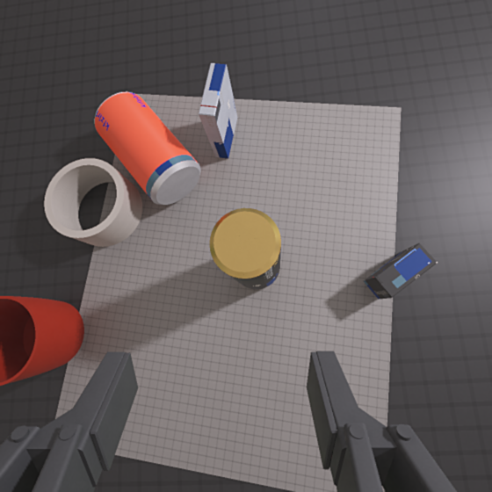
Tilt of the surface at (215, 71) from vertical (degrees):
90
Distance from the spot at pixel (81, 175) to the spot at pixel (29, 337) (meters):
0.198
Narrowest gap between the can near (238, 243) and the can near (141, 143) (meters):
0.094
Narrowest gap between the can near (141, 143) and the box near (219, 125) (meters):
0.025
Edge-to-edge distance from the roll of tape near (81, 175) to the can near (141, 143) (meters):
0.009
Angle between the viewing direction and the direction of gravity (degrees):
13
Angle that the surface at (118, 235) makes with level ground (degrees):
90
